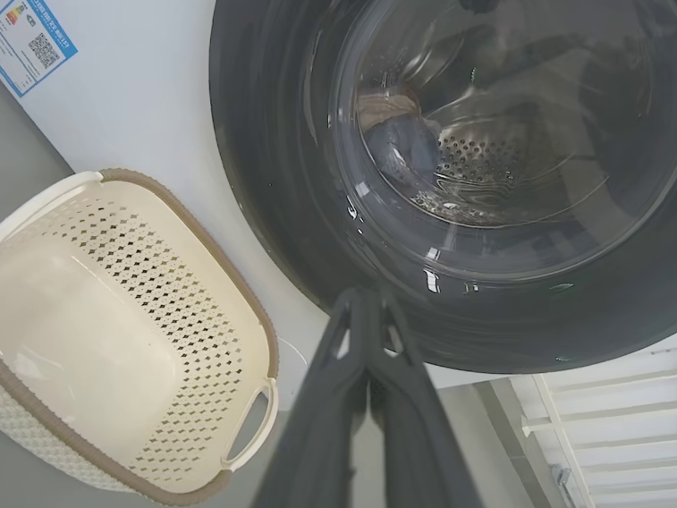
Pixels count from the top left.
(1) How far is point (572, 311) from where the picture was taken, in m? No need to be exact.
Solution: 0.39 metres.
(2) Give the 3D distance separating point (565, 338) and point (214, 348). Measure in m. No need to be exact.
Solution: 0.40 metres.
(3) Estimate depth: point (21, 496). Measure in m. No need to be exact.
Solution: 0.41 metres.
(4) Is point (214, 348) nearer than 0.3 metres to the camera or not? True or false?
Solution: False.
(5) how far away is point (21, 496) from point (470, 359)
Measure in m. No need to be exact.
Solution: 0.42 metres.
